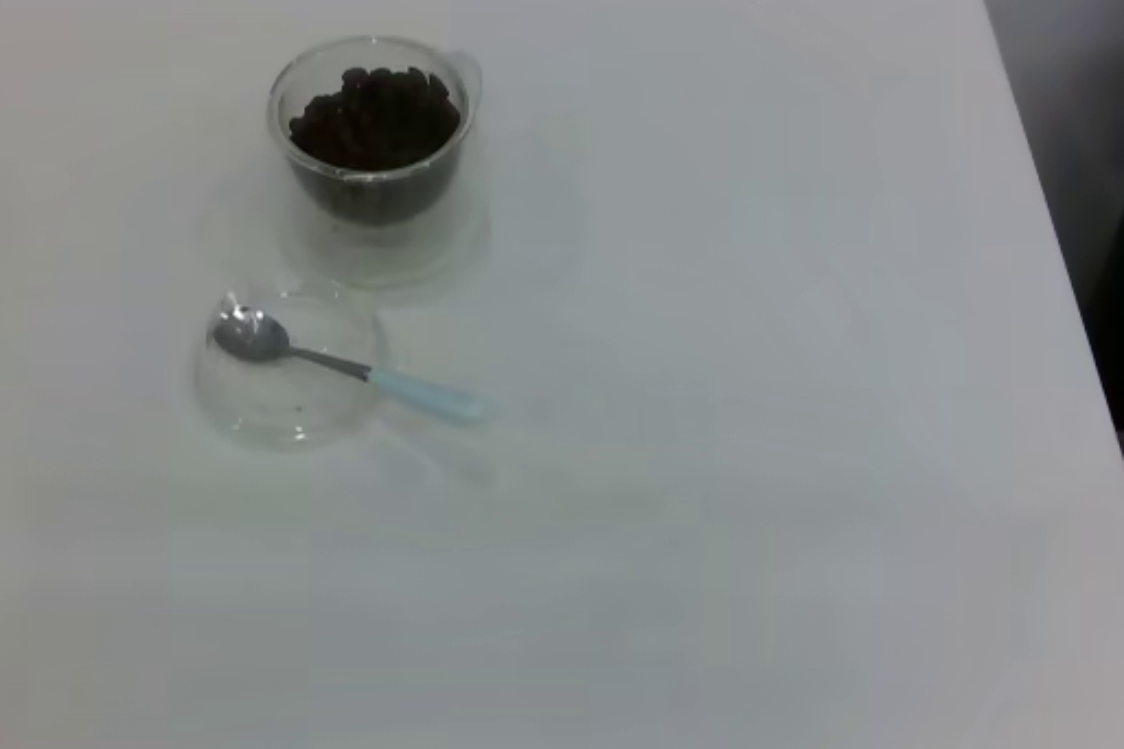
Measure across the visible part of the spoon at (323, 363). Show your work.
True size ≈ 12.4 cm
Opposite edges: (218, 320), (469, 423)
Apparent size = sqrt((469 - 218)^2 + (423 - 320)^2) = 271 px
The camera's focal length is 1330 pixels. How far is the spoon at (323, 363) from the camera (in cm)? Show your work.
Depth = focal length * true size / apparent size = 1330 * 12.4 / 271 = 60.9 cm
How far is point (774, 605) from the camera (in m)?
0.52
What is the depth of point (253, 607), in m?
0.52
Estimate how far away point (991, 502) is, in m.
0.54
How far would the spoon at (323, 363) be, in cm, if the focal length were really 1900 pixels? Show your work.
Depth = focal length * true size / apparent size = 1900 * 12.4 / 271 = 86.9 cm
